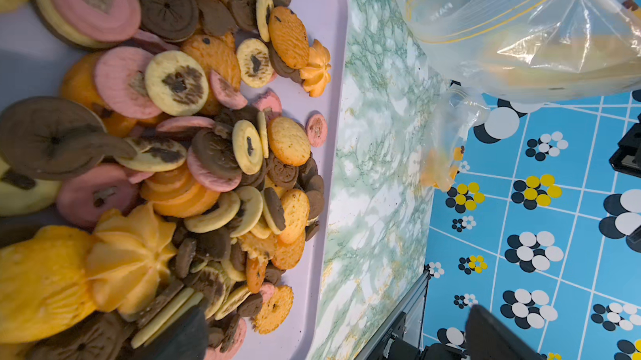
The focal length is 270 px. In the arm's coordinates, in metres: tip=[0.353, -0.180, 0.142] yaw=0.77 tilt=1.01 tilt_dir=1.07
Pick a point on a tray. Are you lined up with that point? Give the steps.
Tray: at (19, 63)
Going straight down, the gripper lands at: (195, 250)
Error right in the picture: about -0.043 m
Error up in the picture: about 0.086 m
Picture right, in the arm's axes = (cos(yaw), sin(yaw)) = (cos(0.77), sin(0.77)) = (0.718, 0.696)
Picture up, in the arm's axes = (-sin(yaw), cos(yaw)) = (-0.696, 0.718)
Move = error right * picture right + error up * picture up = -0.043 * (0.718, 0.696) + 0.086 * (-0.696, 0.718) = (-0.091, 0.032) m
Goal = tip + move = (0.353, -0.180) + (-0.091, 0.032) = (0.262, -0.148) m
Length of the move = sqrt((-0.091)^2 + 0.032^2) = 0.096 m
Lined up (within 0.02 m)? 0.096 >= 0.02, so no
